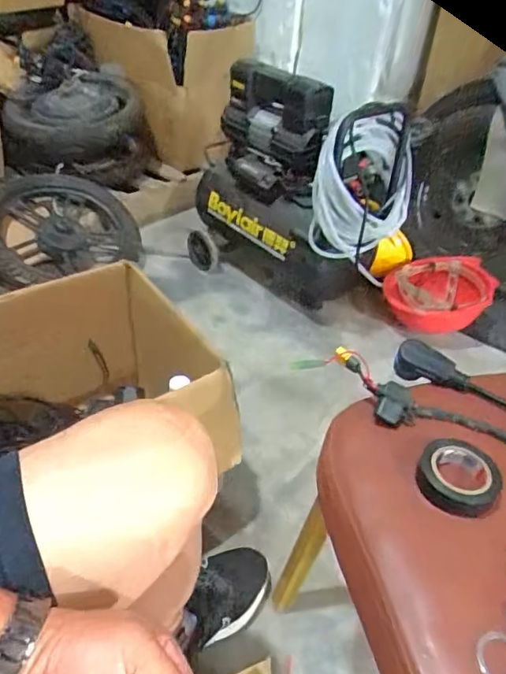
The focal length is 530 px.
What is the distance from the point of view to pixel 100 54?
57.40 inches

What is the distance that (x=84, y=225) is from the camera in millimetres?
1417

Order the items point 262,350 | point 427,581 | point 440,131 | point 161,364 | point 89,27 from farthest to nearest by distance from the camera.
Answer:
point 89,27, point 440,131, point 262,350, point 161,364, point 427,581

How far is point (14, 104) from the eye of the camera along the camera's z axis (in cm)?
145.5

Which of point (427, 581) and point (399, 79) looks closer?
point (427, 581)

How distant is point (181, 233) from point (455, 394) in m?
1.081

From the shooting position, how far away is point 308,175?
1138 millimetres

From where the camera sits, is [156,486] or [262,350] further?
[262,350]

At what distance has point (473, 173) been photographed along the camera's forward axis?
4.346ft

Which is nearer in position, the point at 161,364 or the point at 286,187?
the point at 161,364

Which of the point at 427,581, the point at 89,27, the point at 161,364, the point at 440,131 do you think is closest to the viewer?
the point at 427,581

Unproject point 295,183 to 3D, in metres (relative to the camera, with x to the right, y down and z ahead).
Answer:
(0.091, -0.332, 1.152)

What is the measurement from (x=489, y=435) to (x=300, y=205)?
841 mm

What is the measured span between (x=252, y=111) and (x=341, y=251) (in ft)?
1.147

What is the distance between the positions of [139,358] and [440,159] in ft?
3.005

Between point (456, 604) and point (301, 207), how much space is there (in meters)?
0.967

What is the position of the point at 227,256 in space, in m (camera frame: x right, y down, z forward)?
(-0.066, -0.207, 1.364)

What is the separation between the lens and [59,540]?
0.344 metres

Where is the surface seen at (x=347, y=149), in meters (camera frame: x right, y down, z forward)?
(0.186, -0.372, 1.050)

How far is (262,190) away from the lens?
3.938 ft

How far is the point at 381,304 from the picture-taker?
123.4cm

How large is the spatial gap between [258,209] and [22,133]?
0.753 m

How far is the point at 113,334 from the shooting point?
2.940 ft
